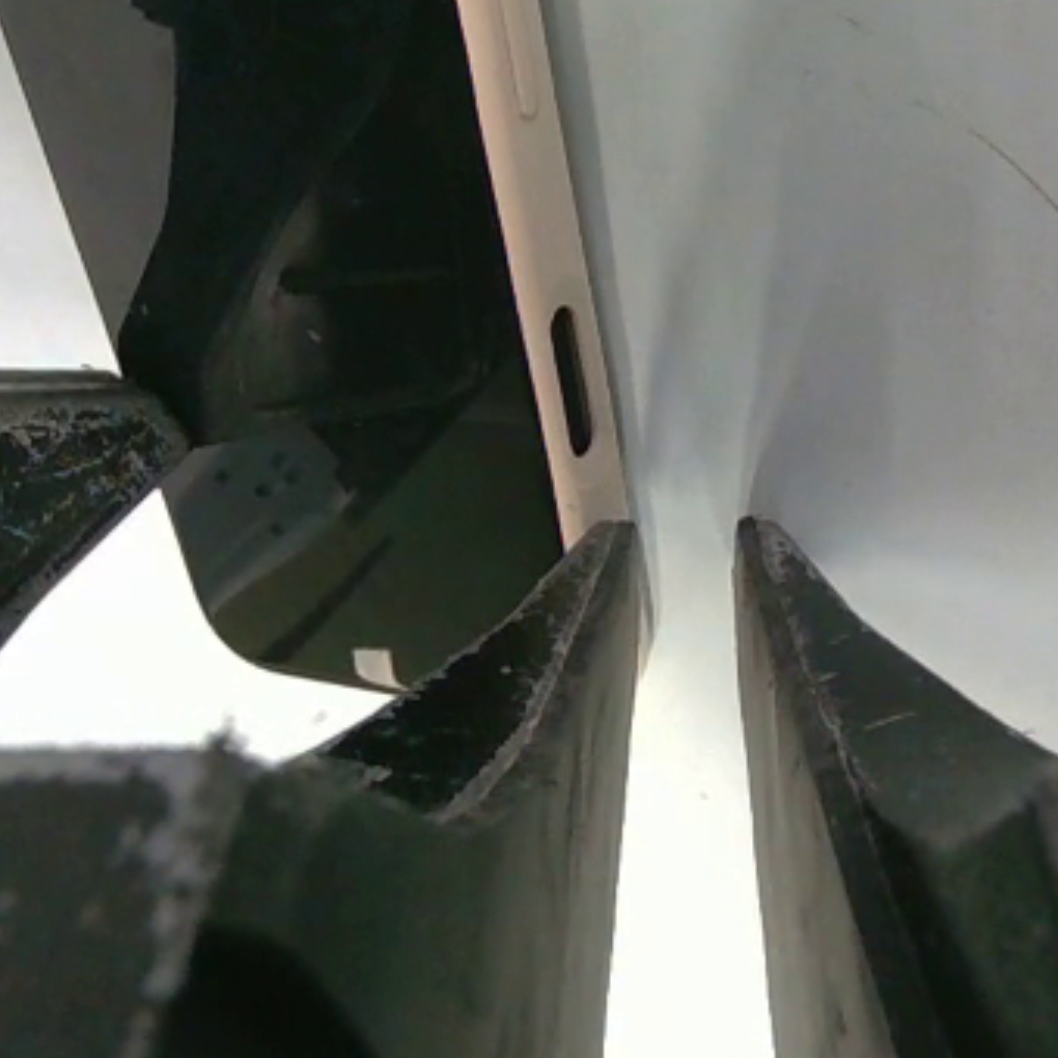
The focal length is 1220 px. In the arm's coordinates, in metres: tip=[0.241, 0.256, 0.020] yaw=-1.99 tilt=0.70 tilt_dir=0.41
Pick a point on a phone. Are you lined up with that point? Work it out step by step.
Phone: at (290, 122)
Where the gripper would land if lowered vertically: (713, 497)
Offset right in the picture ≈ -0.053 m
Offset up in the picture ≈ 0.045 m
Picture right, in the arm's axes = (cos(yaw), sin(yaw)) = (cos(-1.99), sin(-1.99)) = (-0.407, -0.913)
Picture up, in the arm's axes = (-sin(yaw), cos(yaw)) = (0.913, -0.407)
Move = offset right * picture right + offset up * picture up = -0.053 * (-0.407, -0.913) + 0.045 * (0.913, -0.407) = (0.063, 0.030) m
Target = tip + move = (0.241, 0.256) + (0.063, 0.030) = (0.304, 0.286) m
Length of the move = sqrt(0.063^2 + 0.030^2) = 0.070 m
Lined up (within 0.02 m)? 0.070 >= 0.02, so no
